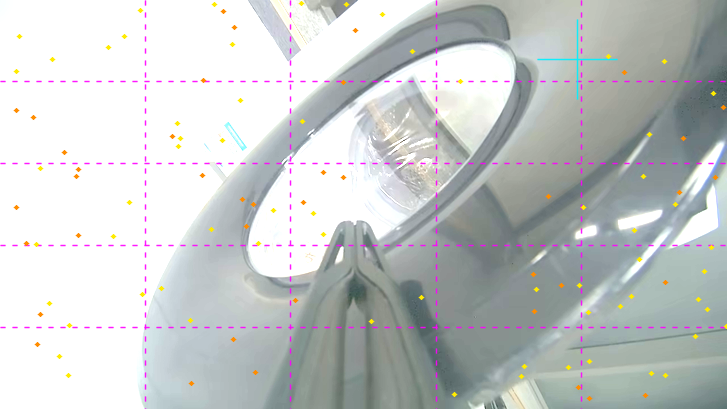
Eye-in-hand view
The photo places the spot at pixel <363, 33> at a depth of 417 mm.
